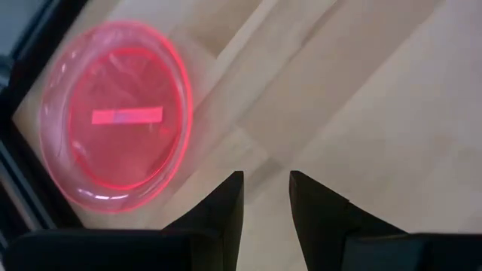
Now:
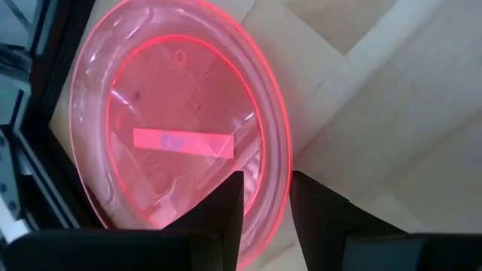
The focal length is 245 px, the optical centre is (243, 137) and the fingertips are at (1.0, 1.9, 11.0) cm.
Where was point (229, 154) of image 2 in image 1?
[159, 119]
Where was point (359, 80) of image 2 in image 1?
[223, 71]
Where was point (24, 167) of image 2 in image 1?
out of view
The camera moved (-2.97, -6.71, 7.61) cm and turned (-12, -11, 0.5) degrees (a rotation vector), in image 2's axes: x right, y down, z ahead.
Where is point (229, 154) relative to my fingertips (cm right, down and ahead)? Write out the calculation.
Match in image 1: (159, 119)
Lens distortion: small
Without the rotation = (159, 119) rotated by (12, 11, -0.5) degrees = (207, 68)
Shift in y = 68 − 154 = -86 px
Pixels from centre = 68 − 137 = -69 px
Depth = (focal length × move down − pixels from centre × move ahead) ÷ shift = (245 × (-6.71) − (-69) × 7.61) ÷ (-86) = (-1643.95 − (-525.09)) ÷ (-86) = -1118.86 ÷ (-86) = 13.0 cm
Right of the camera = (x − centre x) × depth ÷ focal length = (229 − 243) × 13.0 ÷ 245 = -0.7 cm
Down from the camera = (y − centre y) × depth ÷ focal length = (154 − 137) × 13.0 ÷ 245 = 0.9 cm
From the fingertips = (right, down, depth) − fingertips = (-0.7, 0.9, 13.0) − (1.0, 1.9, 11.0) = (-1.7, -1.0, 2.0) cm
If I closed now, would that point be between the fingertips? no
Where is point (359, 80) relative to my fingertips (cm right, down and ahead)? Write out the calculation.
Match in image 1: (223, 71)
Lens distortion: small
Without the rotation = (223, 71) rotated by (12, 11, -0.5) degrees = (270, 11)
Shift in x = 270 − 359 = -89 px
Pixels from centre = 270 − 243 = 27 px
Depth = (focal length × move right − pixels from centre × move ahead) ÷ shift = (245 × (-2.97) − 27 × 7.61) ÷ (-89) = (-727.65 − 205.47) ÷ (-89) = -933.12 ÷ (-89) = 10.5 cm
Right of the camera = (x − centre x) × depth ÷ focal length = (359 − 243) × 10.5 ÷ 245 = 5.0 cm
Down from the camera = (y − centre y) × depth ÷ focal length = (80 − 137) × 10.5 ÷ 245 = -2.4 cm
From the fingertips = (right, down, depth) − fingertips = (5.0, -2.4, 10.5) − (1.0, 1.9, 11.0) = (4.0, -4.3, -0.5) cm
If I closed now, would that point be between the fingertips? no
